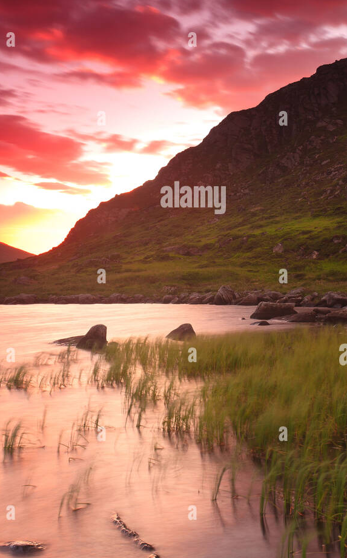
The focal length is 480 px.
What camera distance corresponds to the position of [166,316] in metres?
52.5

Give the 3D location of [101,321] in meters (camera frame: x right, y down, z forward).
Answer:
(-7.04, 4.17, 48.72)

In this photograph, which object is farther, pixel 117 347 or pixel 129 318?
pixel 129 318

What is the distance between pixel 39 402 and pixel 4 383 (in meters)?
3.66

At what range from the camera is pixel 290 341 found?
854 inches

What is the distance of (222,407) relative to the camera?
38.1 feet

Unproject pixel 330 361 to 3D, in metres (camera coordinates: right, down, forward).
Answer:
(4.75, 2.48, 14.84)

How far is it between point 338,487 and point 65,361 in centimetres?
1700

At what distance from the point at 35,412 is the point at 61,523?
6897mm

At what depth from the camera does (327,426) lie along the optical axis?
9294mm

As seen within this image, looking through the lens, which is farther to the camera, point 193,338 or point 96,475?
point 193,338

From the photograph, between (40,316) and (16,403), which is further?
(40,316)

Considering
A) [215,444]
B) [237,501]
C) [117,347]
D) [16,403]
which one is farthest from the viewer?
[117,347]

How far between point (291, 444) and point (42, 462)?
4.83m

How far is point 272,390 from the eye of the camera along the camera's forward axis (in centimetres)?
1253

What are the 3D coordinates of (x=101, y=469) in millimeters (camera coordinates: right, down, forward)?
(-1329, 3527, 9529)

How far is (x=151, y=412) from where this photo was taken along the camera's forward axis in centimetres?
1334

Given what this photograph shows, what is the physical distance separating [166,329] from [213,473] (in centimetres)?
2992

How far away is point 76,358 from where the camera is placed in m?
23.0

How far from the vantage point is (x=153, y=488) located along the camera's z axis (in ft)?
28.3

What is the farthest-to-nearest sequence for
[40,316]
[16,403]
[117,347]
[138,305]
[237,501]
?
[138,305]
[40,316]
[117,347]
[16,403]
[237,501]

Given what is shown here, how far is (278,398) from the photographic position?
37.2 ft

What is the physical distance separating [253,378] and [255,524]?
6.32 metres
